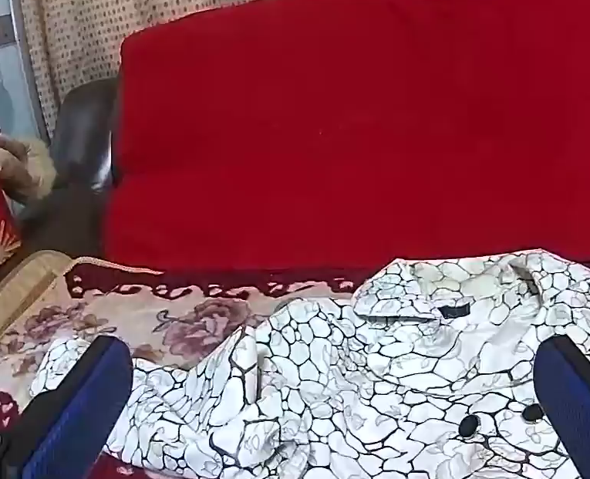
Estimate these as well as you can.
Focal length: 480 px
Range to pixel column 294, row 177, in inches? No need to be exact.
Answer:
About 32 in from the camera.
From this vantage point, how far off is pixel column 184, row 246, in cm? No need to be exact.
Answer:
I'd say 87 cm.
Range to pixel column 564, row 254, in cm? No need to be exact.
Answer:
Somewhere near 64 cm.
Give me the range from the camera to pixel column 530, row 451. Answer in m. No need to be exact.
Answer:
About 0.34 m.
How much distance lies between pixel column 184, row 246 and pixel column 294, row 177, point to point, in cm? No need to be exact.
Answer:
Around 24 cm, point to point.
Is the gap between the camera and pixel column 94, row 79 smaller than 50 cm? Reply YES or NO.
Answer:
NO
